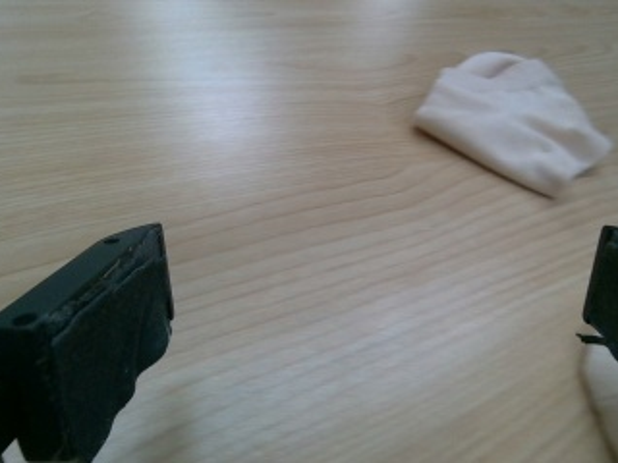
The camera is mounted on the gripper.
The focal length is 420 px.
pixel (x=236, y=251) vs pixel (x=350, y=180), which is further away
Pixel (x=350, y=180).
Is pixel (x=381, y=224) more distant from the camera than 40 cm?
No.
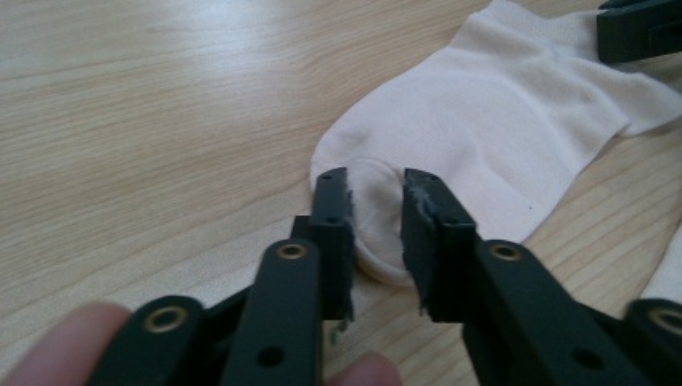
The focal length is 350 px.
pixel (x=502, y=114) vs pixel (x=518, y=271), which is further away
Pixel (x=502, y=114).
Is pixel (x=372, y=192) more distant from the camera than 7.6 cm?
Yes.
